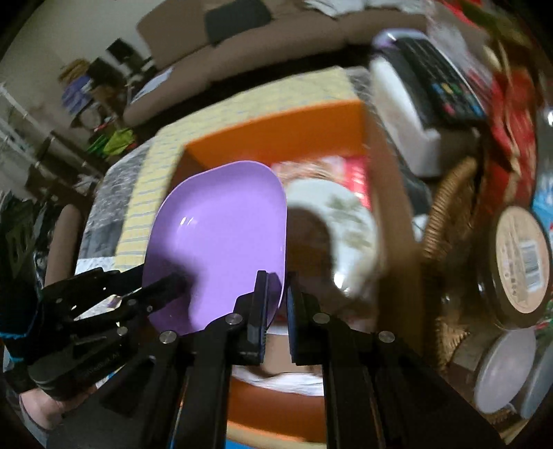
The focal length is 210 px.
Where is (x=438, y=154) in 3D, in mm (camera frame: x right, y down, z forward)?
(161, -70, 157)

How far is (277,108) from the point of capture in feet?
1.027

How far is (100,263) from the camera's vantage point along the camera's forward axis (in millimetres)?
374

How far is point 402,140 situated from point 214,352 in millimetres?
260

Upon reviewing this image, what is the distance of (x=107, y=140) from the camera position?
3.817ft

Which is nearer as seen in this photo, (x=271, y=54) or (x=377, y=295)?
(x=377, y=295)

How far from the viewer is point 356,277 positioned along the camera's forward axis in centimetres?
18.1

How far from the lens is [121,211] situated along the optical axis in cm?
40.1

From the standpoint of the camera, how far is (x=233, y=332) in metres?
0.071

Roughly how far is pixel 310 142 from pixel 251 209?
12.4 centimetres

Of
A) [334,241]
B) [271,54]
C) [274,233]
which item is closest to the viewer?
[274,233]

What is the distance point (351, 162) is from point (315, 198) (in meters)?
0.068

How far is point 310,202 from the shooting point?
21.9cm

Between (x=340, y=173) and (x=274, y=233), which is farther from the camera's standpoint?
(x=340, y=173)

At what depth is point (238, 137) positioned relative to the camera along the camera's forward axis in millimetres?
249

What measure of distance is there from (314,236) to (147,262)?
161 mm

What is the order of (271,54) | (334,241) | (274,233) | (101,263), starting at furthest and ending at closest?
(271,54) > (101,263) > (334,241) > (274,233)

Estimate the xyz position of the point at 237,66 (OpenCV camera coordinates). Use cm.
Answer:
(-15.6, -66.3, 70.3)

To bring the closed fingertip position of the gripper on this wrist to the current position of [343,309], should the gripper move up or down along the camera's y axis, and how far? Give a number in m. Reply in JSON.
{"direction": "down", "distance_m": 0.040}

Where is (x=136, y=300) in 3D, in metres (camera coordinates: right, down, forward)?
(-0.100, 0.054, 0.124)

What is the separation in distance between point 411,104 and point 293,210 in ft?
0.571

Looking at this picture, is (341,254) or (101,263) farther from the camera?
(101,263)

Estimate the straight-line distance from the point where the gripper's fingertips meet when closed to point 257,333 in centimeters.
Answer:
5.8

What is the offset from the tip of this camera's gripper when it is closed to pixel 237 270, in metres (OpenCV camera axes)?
(-0.029, -0.002, 0.028)

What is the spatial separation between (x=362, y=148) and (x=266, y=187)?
14.1cm

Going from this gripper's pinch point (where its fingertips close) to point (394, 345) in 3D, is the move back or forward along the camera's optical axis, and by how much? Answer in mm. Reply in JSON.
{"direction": "back", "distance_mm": 71}

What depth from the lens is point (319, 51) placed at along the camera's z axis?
66.5cm
